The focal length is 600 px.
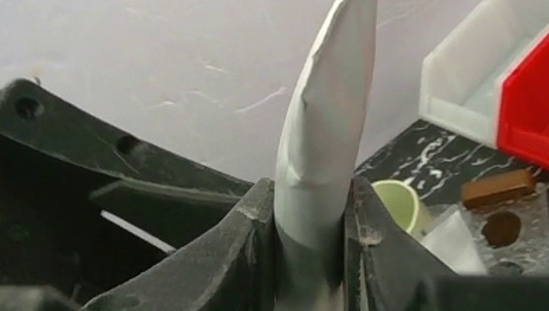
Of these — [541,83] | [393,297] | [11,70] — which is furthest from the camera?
[11,70]

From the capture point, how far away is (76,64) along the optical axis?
60.2 centimetres

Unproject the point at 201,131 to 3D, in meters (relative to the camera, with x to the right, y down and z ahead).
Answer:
(-0.077, -0.027, 0.666)

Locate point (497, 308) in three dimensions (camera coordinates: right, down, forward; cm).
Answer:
(1.2, 0.8, 3.2)

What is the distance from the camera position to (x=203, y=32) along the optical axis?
61.6cm

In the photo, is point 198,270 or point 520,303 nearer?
point 520,303

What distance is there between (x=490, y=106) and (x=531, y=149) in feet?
0.425

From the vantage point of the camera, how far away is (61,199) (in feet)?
0.662

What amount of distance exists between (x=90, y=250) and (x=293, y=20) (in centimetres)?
46.8

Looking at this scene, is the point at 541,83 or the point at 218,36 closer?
the point at 541,83

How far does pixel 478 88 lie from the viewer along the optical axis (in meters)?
0.677

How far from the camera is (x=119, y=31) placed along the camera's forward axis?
597 mm

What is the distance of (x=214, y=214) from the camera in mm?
190

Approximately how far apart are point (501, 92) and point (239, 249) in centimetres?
50.5

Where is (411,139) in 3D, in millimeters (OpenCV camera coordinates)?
(162, -19, 697)

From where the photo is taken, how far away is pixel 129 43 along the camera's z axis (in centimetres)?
60.5

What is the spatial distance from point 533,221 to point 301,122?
38.9cm

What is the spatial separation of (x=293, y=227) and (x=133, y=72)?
0.529 meters

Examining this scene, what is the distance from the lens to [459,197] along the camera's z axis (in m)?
0.591

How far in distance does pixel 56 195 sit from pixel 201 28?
0.436 meters

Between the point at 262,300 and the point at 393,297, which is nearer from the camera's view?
the point at 393,297

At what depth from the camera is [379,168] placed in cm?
69.8

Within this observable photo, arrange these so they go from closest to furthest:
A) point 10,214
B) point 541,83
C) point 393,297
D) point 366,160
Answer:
point 393,297, point 10,214, point 541,83, point 366,160
